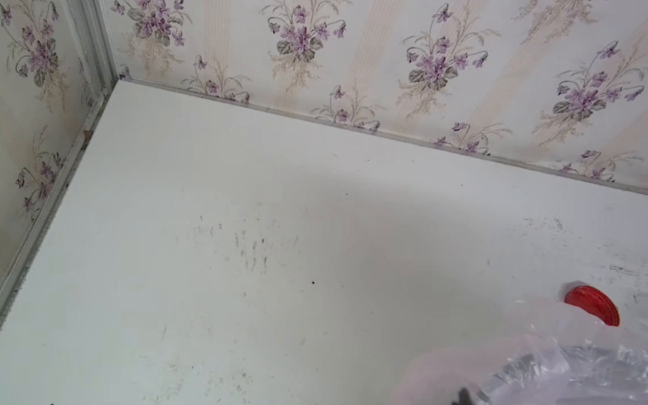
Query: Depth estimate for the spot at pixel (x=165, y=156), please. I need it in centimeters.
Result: 55.1 cm
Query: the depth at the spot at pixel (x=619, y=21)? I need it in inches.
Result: 22.4 in
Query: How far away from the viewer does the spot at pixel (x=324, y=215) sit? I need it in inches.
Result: 22.8 in
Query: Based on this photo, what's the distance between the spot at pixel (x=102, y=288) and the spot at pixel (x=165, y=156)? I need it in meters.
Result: 0.203 m
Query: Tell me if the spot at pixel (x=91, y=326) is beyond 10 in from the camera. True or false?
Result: true
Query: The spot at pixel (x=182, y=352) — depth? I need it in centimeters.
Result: 43.3 cm
